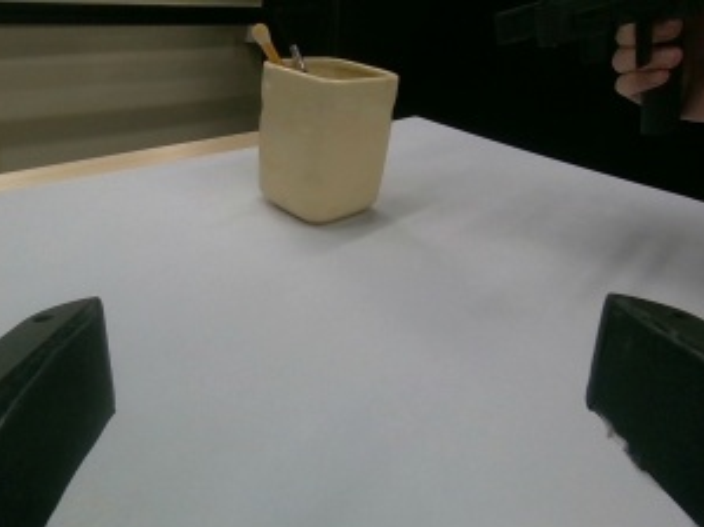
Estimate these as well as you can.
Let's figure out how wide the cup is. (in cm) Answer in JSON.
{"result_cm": 9.8}

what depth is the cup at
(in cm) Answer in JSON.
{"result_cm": 36.0}

